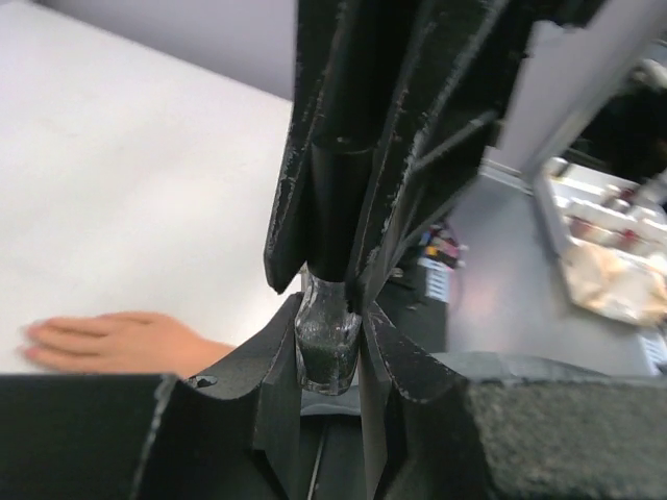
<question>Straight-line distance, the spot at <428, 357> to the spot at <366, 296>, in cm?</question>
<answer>~2.3 centimetres</answer>
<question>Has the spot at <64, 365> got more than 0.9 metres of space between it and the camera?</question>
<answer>no</answer>
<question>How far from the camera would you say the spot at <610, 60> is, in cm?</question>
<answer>Looks like 66.0 centimetres.</answer>
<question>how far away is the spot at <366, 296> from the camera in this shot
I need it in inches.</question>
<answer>Maybe 4.2 inches.</answer>
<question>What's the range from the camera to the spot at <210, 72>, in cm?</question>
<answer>The depth is 77.2 centimetres.</answer>
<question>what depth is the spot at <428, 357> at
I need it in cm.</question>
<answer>Close to 9.2 centimetres.</answer>
